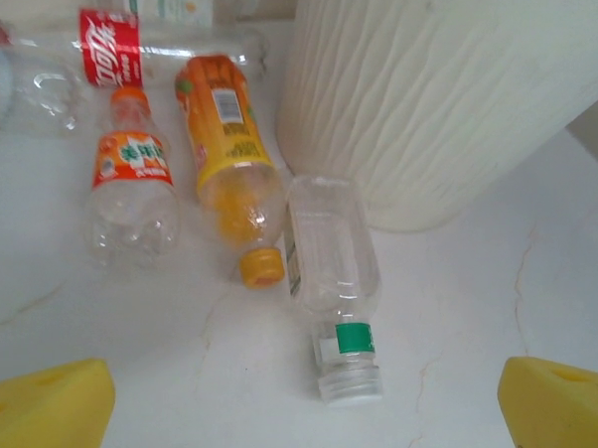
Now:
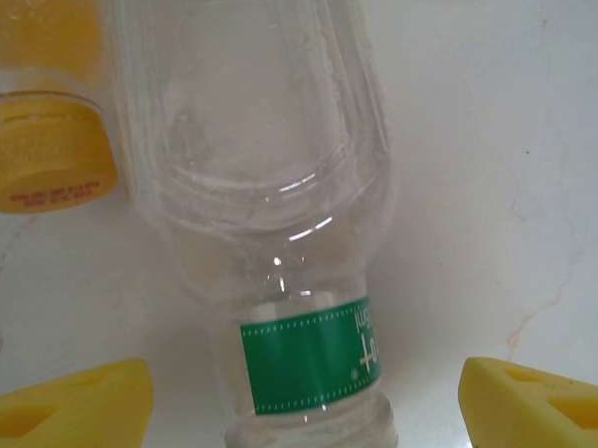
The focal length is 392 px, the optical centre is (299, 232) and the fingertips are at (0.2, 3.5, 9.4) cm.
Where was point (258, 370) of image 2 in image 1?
[341, 338]
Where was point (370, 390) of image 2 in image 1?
[373, 353]
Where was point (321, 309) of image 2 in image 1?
[359, 322]
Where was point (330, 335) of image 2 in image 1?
[361, 331]
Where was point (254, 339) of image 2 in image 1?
[340, 328]
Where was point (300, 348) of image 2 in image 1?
[354, 332]
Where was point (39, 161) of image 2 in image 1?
[272, 268]
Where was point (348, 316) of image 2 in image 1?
[366, 327]
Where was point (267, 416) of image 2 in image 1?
[344, 353]
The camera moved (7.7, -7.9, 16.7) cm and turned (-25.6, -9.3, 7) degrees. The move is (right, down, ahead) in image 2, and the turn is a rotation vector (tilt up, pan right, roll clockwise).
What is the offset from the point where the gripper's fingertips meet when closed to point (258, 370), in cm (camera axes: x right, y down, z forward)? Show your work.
Same point in image 1: (341, 338)
Lens distortion: small
With the camera's turn undone = (341, 338) rotated by (25.6, 9.3, -7) degrees = (409, 150)
Disparity in y = 150 − 370 = -220 px
Pixels from centre = 150 − 232 = -82 px
Depth = (focal length × move down − pixels from centre × move ahead) ÷ disparity = (392 × (-7.9) − (-82) × 16.7) ÷ (-220) = (-3096.8 − (-1369.4)) ÷ (-220) = -1727.4 ÷ (-220) = 7.9 cm
Right of the camera = (x − centre x) × depth ÷ focal length = (258 − 299) × 7.9 ÷ 392 = -0.8 cm
Down from the camera = (y − centre y) × depth ÷ focal length = (370 − 232) × 7.9 ÷ 392 = 2.8 cm
Offset = (right, down, depth) − fingertips = (-0.8, 2.8, 7.9) − (0.2, 3.5, 9.4) = (-1.0, -0.7, -1.5) cm
Is that point where the fingertips would close? maybe
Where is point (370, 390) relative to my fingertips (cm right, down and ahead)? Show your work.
Same point in image 1: (373, 353)
Lens distortion: small
With the camera's turn undone = (373, 353) rotated by (25.6, 9.3, -7) degrees = (443, 161)
Disparity in y = 161 − 390 = -229 px
Pixels from centre = 161 − 232 = -71 px
Depth = (focal length × move down − pixels from centre × move ahead) ÷ disparity = (392 × (-7.9) − (-71) × 16.7) ÷ (-229) = (-3096.8 − (-1185.7)) ÷ (-229) = -1911.1 ÷ (-229) = 8.3 cm
Right of the camera = (x − centre x) × depth ÷ focal length = (370 − 299) × 8.3 ÷ 392 = 1.5 cm
Down from the camera = (y − centre y) × depth ÷ focal length = (390 − 232) × 8.3 ÷ 392 = 3.3 cm
Offset = (right, down, depth) − fingertips = (1.5, 3.3, 8.3) − (0.2, 3.5, 9.4) = (1.3, -0.2, -1.1) cm
Is that point where the fingertips would close? yes
